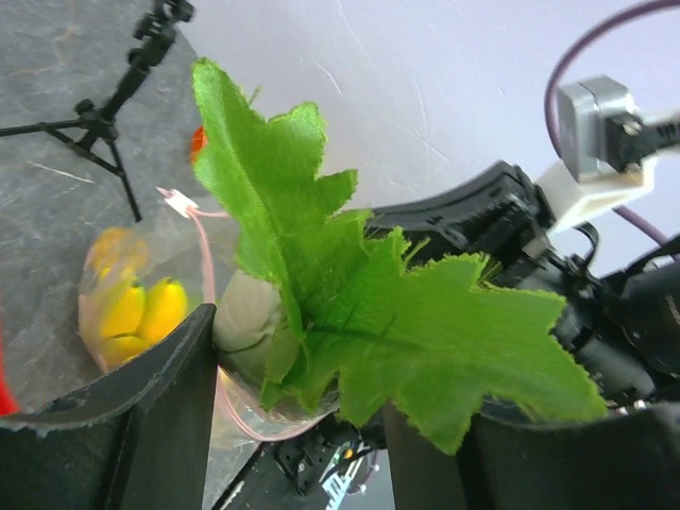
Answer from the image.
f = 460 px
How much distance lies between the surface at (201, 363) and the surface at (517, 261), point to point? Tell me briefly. Straight line: 17.9 centimetres.
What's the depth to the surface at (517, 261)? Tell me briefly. The surface at (517, 261) sits about 23.3 centimetres away.
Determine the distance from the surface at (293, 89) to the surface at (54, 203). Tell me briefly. approx 44.8 centimetres
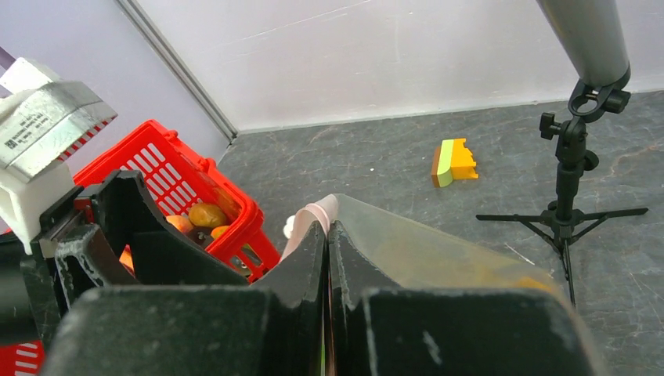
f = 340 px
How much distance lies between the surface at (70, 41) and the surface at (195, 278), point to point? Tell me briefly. Straight line: 71.4 centimetres.
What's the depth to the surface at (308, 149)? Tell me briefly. The surface at (308, 149) sits about 78.4 centimetres away.
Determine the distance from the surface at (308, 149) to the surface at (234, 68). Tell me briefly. approx 27.8 centimetres
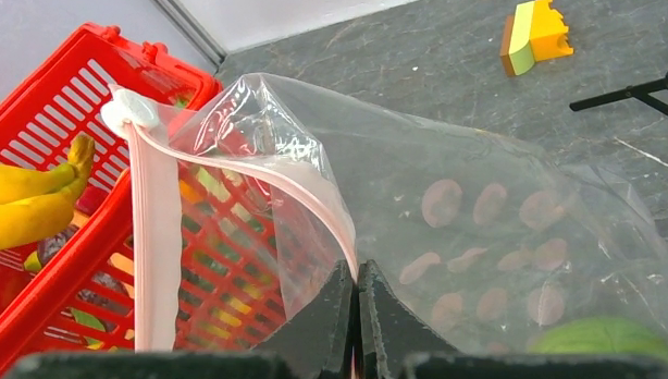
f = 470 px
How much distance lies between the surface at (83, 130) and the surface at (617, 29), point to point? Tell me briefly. Straight line: 66.1 centimetres.
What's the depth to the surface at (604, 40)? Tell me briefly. The surface at (604, 40) sits about 47.0 centimetres away.
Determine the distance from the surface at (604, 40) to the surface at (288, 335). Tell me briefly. approx 51.0 centimetres
